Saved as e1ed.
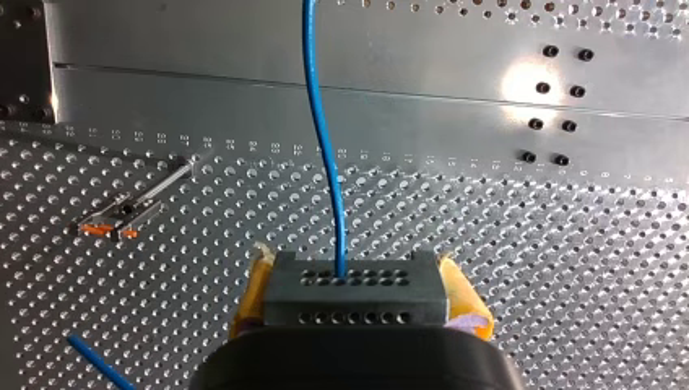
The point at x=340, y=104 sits 16.7 in from the camera.
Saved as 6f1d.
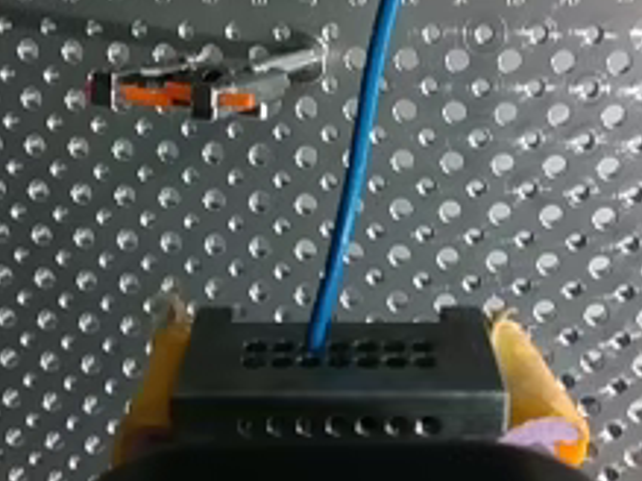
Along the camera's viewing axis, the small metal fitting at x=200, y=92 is 7.7 in out.
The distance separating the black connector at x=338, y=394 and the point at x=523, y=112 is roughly 10.1 in.
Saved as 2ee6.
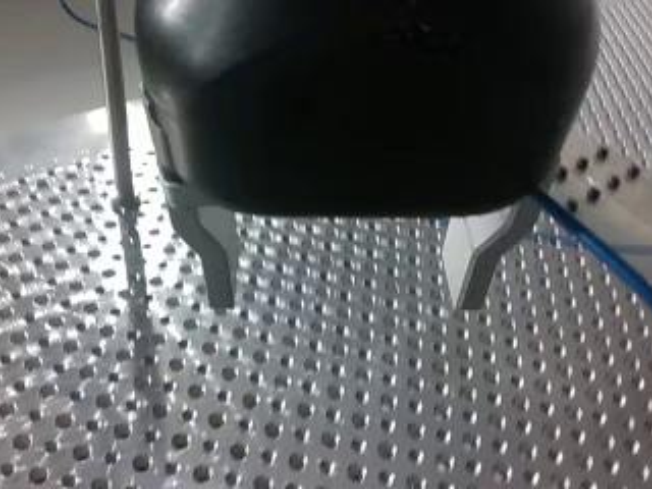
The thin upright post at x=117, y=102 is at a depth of 14.4 in.
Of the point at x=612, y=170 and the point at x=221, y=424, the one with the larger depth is the point at x=612, y=170.
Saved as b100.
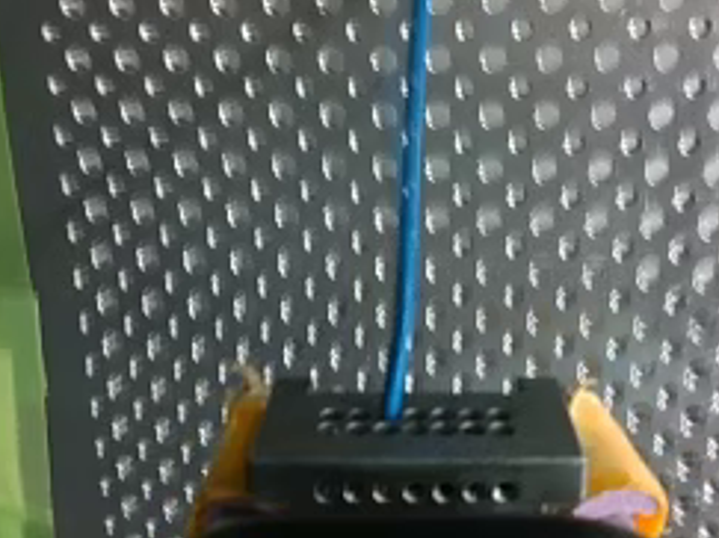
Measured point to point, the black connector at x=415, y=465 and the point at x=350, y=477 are 0.3 in apart.
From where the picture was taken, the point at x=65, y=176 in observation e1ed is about 17.4 in away.
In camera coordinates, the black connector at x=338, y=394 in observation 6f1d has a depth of 4.2 in.
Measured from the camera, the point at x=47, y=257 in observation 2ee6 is 14.5 in away.
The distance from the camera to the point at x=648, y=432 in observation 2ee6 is 13.1 in.
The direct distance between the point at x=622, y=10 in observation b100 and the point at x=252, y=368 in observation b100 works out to 7.8 in.
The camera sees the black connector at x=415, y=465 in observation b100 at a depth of 4.2 in.
